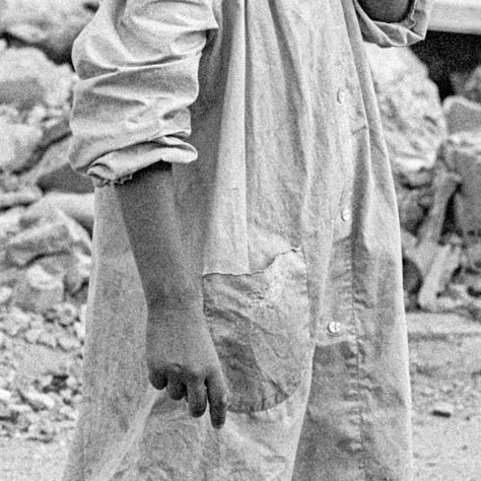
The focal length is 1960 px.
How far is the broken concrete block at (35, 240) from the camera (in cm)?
584.8
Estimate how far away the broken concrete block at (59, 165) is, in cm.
658.2
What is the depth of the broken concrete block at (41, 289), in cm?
559.4
